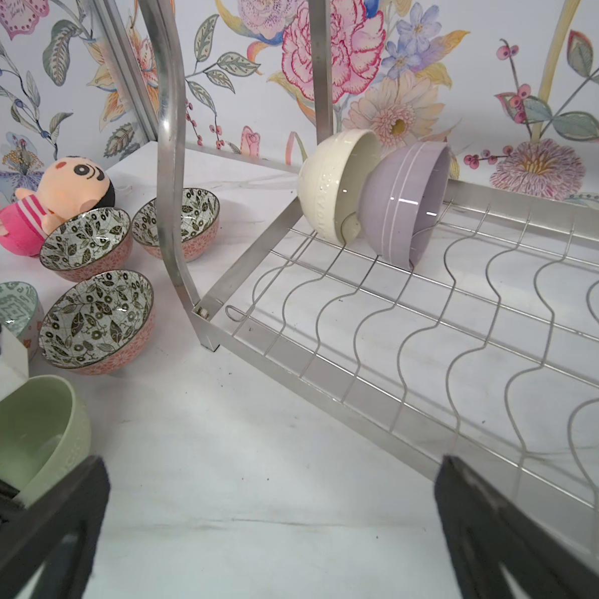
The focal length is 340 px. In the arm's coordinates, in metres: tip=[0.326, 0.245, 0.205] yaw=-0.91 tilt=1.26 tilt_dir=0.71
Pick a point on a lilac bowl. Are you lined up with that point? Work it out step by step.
Lilac bowl: at (403, 192)
Where the gripper would land, going straight down: (307, 574)
Error right in the picture ≈ 0.108 m
Error up in the picture ≈ 0.217 m
Picture right, in the arm's axes = (cos(yaw), sin(yaw)) = (cos(-0.91), sin(-0.91)) = (0.614, -0.790)
Picture up, in the arm's axes = (-sin(yaw), cos(yaw)) = (0.790, 0.614)
Move = error right × picture right + error up × picture up = 0.108 × (0.614, -0.790) + 0.217 × (0.790, 0.614) = (0.238, 0.048) m
Goal = tip + move = (0.326, 0.245) + (0.238, 0.048) = (0.564, 0.293) m
Length of the move = √(0.238² + 0.048²) = 0.243 m
Lined up (within 0.02 m)? 0.243 ≥ 0.02, so no
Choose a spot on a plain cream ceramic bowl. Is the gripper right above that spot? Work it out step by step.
Plain cream ceramic bowl: at (346, 156)
Where the gripper would land, going straight down: (307, 574)
Error right in the picture ≈ 0.070 m
Error up in the picture ≈ 0.267 m
Picture right, in the arm's axes = (cos(yaw), sin(yaw)) = (cos(-0.91), sin(-0.91)) = (0.614, -0.790)
Picture up, in the arm's axes = (-sin(yaw), cos(yaw)) = (0.790, 0.614)
Move = error right × picture right + error up × picture up = 0.070 × (0.614, -0.790) + 0.267 × (0.790, 0.614) = (0.254, 0.109) m
Goal = tip + move = (0.326, 0.245) + (0.254, 0.109) = (0.580, 0.354) m
Length of the move = √(0.254² + 0.109²) = 0.276 m
Lined up (within 0.02 m)? 0.276 ≥ 0.02, so no
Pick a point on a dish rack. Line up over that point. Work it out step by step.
Dish rack: at (560, 351)
Where the gripper would land, going straight down: (307, 574)
Error right in the picture ≈ 0.237 m
Error up in the picture ≈ 0.137 m
Picture right, in the arm's axes = (cos(yaw), sin(yaw)) = (cos(-0.91), sin(-0.91)) = (0.614, -0.790)
Picture up, in the arm's axes = (-sin(yaw), cos(yaw)) = (0.790, 0.614)
Move = error right × picture right + error up × picture up = 0.237 × (0.614, -0.790) + 0.137 × (0.790, 0.614) = (0.254, -0.103) m
Goal = tip + move = (0.326, 0.245) + (0.254, -0.103) = (0.580, 0.142) m
Length of the move = √(0.254² + (-0.103)²) = 0.274 m
Lined up already (within 0.02 m)? 0.274 ≥ 0.02, so no
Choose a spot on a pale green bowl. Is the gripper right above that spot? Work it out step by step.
Pale green bowl: at (28, 441)
Where the gripper would land, going straight down: (307, 574)
Error right in the picture ≈ -0.244 m
Error up in the picture ≈ 0.093 m
Picture right, in the arm's axes = (cos(yaw), sin(yaw)) = (cos(-0.91), sin(-0.91)) = (0.614, -0.790)
Picture up, in the arm's axes = (-sin(yaw), cos(yaw)) = (0.790, 0.614)
Move = error right × picture right + error up × picture up = -0.244 × (0.614, -0.790) + 0.093 × (0.790, 0.614) = (-0.076, 0.250) m
Goal = tip + move = (0.326, 0.245) + (-0.076, 0.250) = (0.250, 0.495) m
Length of the move = √((-0.076)² + 0.250²) = 0.261 m
Lined up (within 0.02 m)? 0.261 ≥ 0.02, so no
